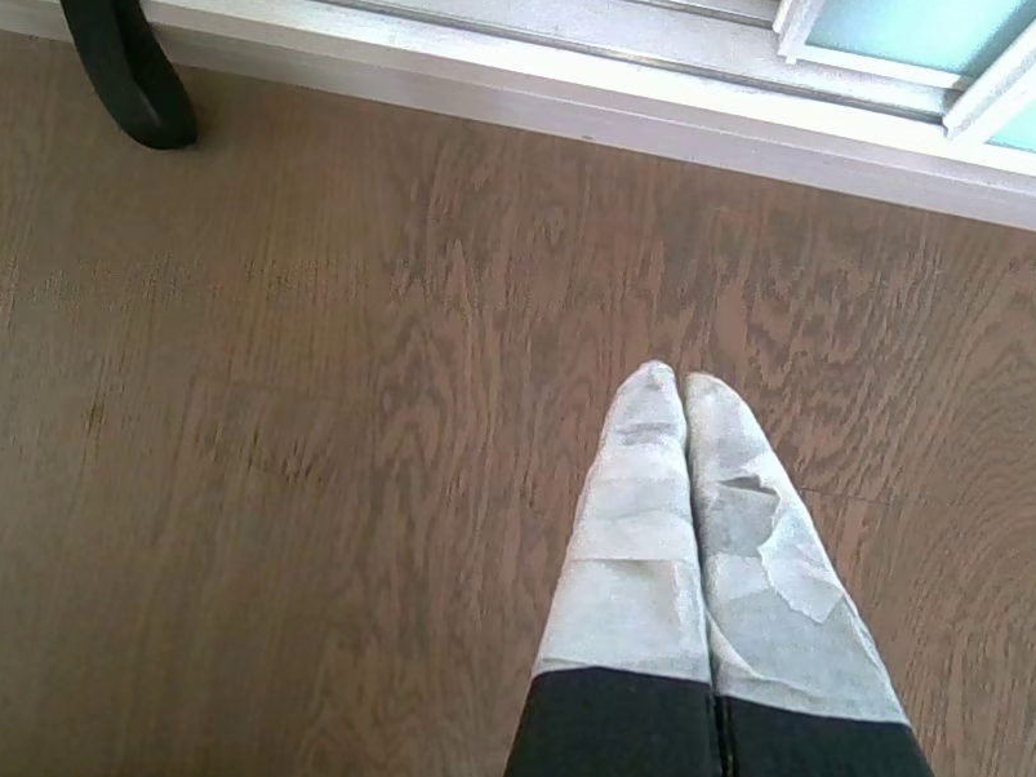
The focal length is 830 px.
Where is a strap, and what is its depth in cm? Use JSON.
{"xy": [123, 58], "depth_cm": 54.0}
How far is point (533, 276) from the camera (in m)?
0.621
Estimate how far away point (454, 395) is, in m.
0.616
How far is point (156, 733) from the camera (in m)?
0.597
